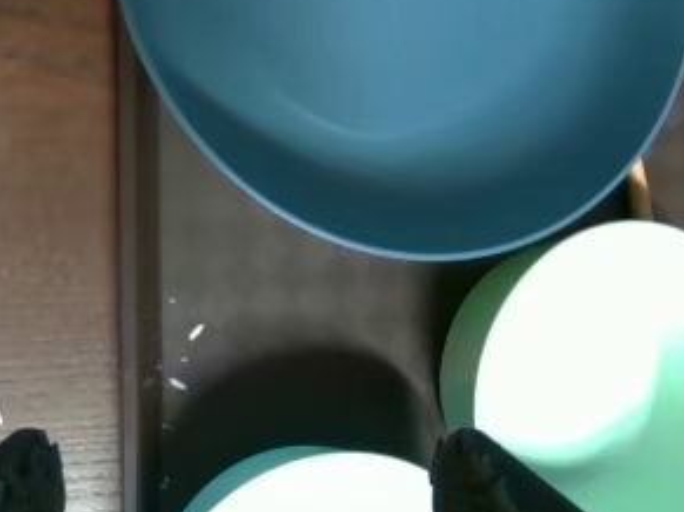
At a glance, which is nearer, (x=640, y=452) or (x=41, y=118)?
(x=41, y=118)

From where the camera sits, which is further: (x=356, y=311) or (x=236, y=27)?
(x=356, y=311)

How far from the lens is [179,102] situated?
0.712 ft

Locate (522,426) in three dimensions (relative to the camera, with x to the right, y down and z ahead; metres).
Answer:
(0.068, 0.065, 0.311)

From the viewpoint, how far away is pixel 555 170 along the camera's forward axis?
0.27 m

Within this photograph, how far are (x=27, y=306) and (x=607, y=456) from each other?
22.9 centimetres

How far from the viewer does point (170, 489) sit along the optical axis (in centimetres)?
26.4

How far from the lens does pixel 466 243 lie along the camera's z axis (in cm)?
24.9

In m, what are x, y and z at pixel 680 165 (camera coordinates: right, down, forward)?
(0.139, -0.038, 0.336)

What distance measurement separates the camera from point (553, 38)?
0.30 metres

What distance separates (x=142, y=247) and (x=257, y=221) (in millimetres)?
42

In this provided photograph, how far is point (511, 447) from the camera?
310 millimetres

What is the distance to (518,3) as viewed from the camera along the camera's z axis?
0.30m

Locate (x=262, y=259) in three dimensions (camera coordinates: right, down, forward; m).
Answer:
(-0.029, 0.001, 0.271)

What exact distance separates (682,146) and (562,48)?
0.08 m

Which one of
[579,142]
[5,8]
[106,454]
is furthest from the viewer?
[579,142]

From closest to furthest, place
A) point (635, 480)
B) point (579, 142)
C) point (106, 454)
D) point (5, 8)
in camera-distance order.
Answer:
1. point (5, 8)
2. point (106, 454)
3. point (579, 142)
4. point (635, 480)

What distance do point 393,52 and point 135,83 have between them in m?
0.10

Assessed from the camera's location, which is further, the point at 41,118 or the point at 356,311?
the point at 356,311

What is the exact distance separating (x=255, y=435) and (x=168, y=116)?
117mm

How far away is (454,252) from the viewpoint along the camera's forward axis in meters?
0.24

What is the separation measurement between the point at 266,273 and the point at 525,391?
11.4 cm

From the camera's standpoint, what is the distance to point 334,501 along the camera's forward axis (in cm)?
24.7
